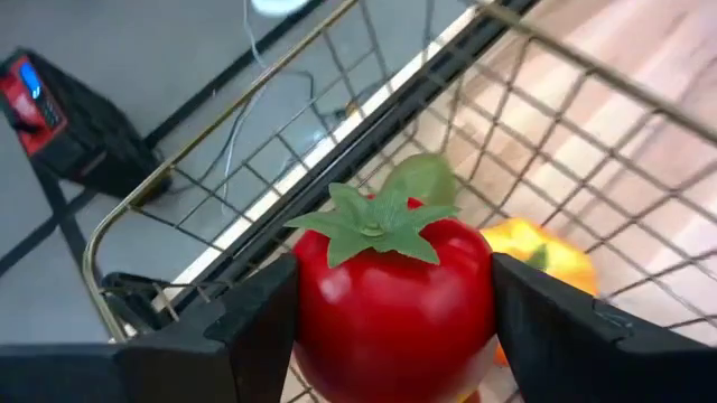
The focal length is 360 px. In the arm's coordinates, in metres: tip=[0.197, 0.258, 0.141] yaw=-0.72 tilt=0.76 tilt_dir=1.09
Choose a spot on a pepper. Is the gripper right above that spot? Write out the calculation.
Pepper: pixel (517, 239)
Spot straight below the gripper: (395, 268)
Error right in the image ≈ 0.053 m
Error up in the image ≈ 0.031 m
Image right, in the arm's axes = (cos(yaw), sin(yaw)) = (cos(-0.72), sin(-0.72)) = (0.752, -0.659)
Image up, in the arm's axes = (-sin(yaw), cos(yaw)) = (0.659, 0.752)
Move = error right × image right + error up × image up = 0.053 × (0.752, -0.659) + 0.031 × (0.659, 0.752) = (0.060, -0.012) m
New position = tip + move = (0.197, 0.258) + (0.060, -0.012) = (0.257, 0.246) m
Length of the move = √(0.060² + (-0.012)²) = 0.061 m
Lined up (within 0.02 m)? 0.061 ≥ 0.02, so no
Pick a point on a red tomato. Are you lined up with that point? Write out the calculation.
Red tomato: pixel (397, 320)
Spot straight below the gripper: (395, 268)
Error right in the image ≈ 0.002 m
Error up in the image ≈ -0.016 m
Image right, in the arm's axes = (cos(yaw), sin(yaw)) = (cos(-0.72), sin(-0.72)) = (0.752, -0.659)
Image up, in the arm's axes = (-sin(yaw), cos(yaw)) = (0.659, 0.752)
Move = error right × image right + error up × image up = 0.002 × (0.752, -0.659) + (-0.016) × (0.659, 0.752) = (-0.009, -0.013) m
New position = tip + move = (0.197, 0.258) + (-0.009, -0.013) = (0.188, 0.245) m
Length of the move = √((-0.009)² + (-0.013)²) = 0.016 m
Lined up (within 0.02 m)? 0.016 < 0.02, so yes
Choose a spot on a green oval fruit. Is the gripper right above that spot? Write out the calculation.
Green oval fruit: pixel (424, 171)
Spot straight below the gripper: (395, 268)
Error right in the image ≈ 0.008 m
Error up in the image ≈ 0.082 m
Image right, in the arm's axes = (cos(yaw), sin(yaw)) = (cos(-0.72), sin(-0.72)) = (0.752, -0.659)
Image up, in the arm's axes = (-sin(yaw), cos(yaw)) = (0.659, 0.752)
Move = error right × image right + error up × image up = 0.008 × (0.752, -0.659) + 0.082 × (0.659, 0.752) = (0.060, 0.056) m
New position = tip + move = (0.197, 0.258) + (0.060, 0.056) = (0.257, 0.314) m
Length of the move = √(0.060² + 0.056²) = 0.082 m
Lined up (within 0.02 m)? 0.082 ≥ 0.02, so no
